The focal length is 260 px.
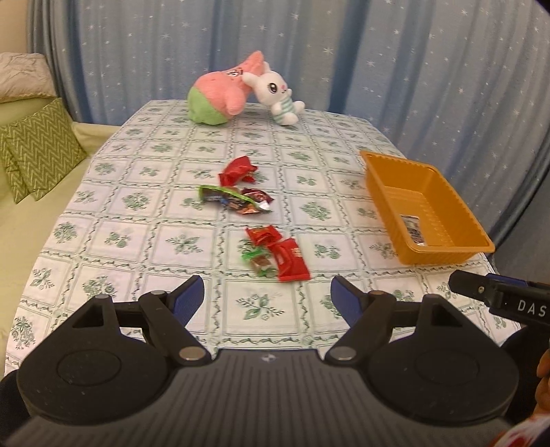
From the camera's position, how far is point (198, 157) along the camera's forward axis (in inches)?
19.67

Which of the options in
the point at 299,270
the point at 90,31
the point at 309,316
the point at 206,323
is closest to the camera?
the point at 206,323

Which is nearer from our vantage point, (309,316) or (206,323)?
(206,323)

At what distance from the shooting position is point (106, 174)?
42.5 centimetres

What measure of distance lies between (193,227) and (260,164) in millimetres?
209

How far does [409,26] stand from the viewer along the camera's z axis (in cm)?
63.0

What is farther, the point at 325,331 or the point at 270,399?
the point at 325,331

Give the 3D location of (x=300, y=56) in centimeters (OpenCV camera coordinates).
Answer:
(11.7, -57.2, 77.8)

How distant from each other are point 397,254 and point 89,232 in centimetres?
48.0

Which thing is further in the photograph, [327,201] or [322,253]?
[327,201]

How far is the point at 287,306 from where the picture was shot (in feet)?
0.954

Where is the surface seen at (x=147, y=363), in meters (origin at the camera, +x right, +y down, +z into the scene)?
(-0.030, 0.037, 0.052)

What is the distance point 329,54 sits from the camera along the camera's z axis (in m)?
0.711

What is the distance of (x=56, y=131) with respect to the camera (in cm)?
83.7

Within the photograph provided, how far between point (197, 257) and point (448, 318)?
30.0 centimetres

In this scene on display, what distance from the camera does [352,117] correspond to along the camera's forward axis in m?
0.853

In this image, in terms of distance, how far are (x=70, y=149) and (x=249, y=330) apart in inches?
48.38

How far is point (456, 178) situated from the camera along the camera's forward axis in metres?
1.017

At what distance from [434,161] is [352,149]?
56.5cm

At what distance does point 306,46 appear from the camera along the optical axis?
0.734m

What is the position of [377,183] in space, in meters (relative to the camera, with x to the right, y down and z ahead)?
(0.186, -0.058, 0.406)

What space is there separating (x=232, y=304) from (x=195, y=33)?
3.197ft

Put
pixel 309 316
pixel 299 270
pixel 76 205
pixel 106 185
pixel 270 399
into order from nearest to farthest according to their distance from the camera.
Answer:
pixel 270 399 < pixel 309 316 < pixel 299 270 < pixel 76 205 < pixel 106 185
